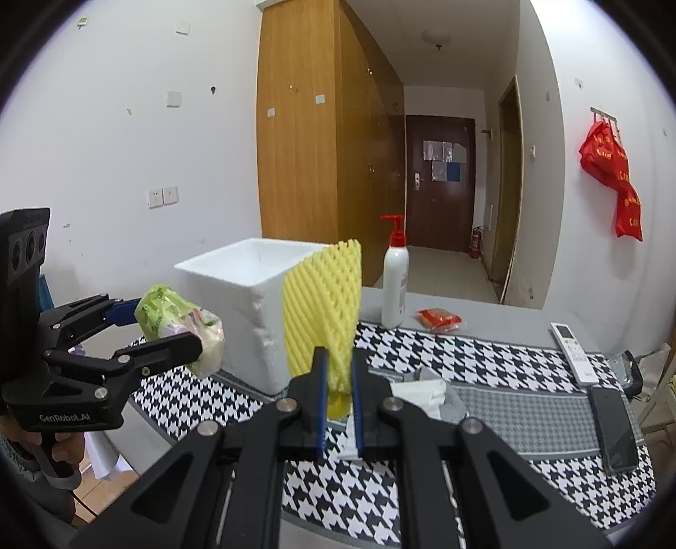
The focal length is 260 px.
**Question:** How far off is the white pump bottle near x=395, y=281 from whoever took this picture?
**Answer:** 42.6 cm

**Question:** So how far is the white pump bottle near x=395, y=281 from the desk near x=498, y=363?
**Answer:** 22.4 cm

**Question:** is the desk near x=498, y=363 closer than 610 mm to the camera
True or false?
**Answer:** true

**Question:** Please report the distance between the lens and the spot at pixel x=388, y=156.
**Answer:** 249.3 cm

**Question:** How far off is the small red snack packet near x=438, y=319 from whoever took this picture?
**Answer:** 44.0 cm

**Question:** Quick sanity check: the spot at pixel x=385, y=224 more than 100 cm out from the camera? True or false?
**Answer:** true

